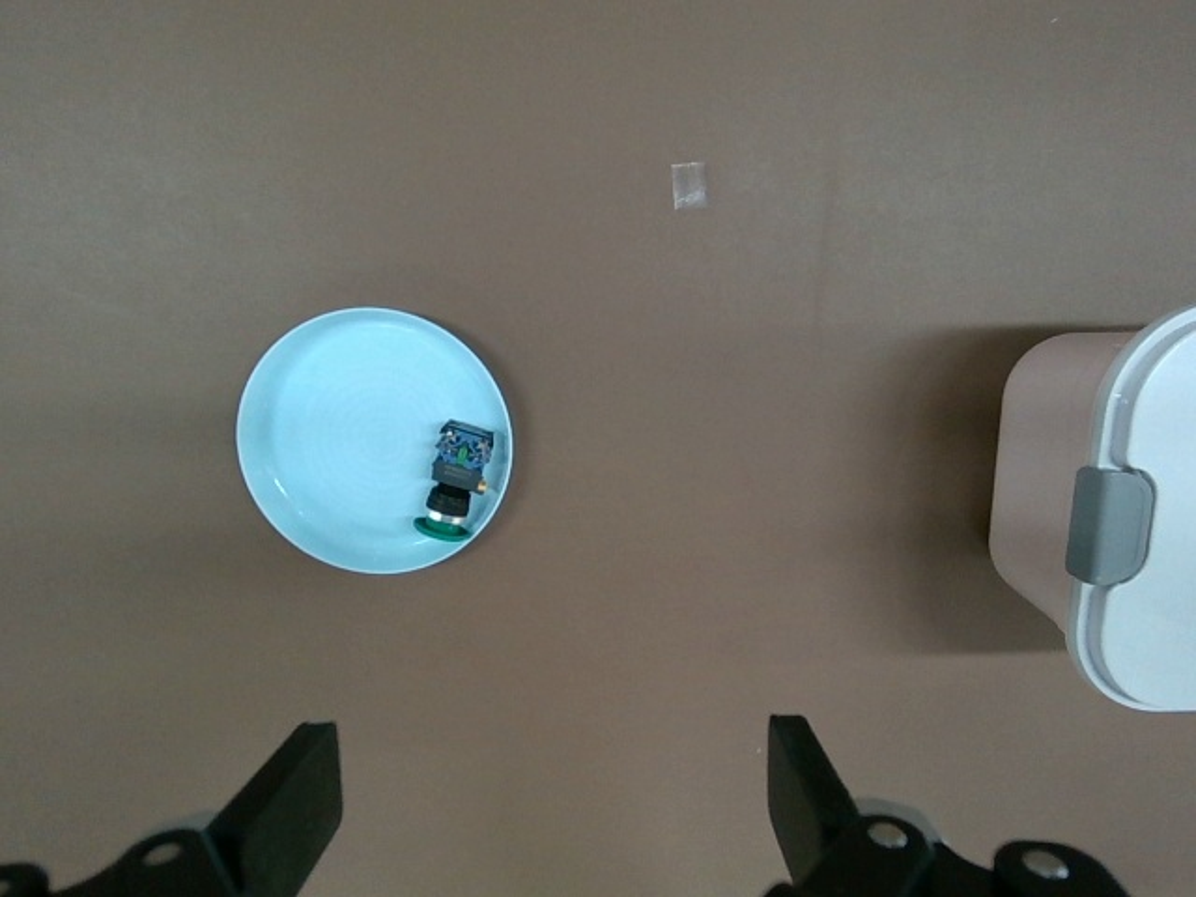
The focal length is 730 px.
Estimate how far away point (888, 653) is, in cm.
56.6
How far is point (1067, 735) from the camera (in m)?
0.591
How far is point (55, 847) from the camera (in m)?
0.562
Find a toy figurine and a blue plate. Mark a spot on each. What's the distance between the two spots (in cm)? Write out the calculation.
Toy figurine: at (462, 449), depth ≈ 48.6 cm
Blue plate: at (346, 402), depth ≈ 50.1 cm
Offset across the image ≈ 9.0 cm
Depth offset = 50.1 - 48.6 = 1.5 cm
Total distance = √(offset across the image² + depth offset²) = √(9.0² + 1.5²) = 9.1 cm
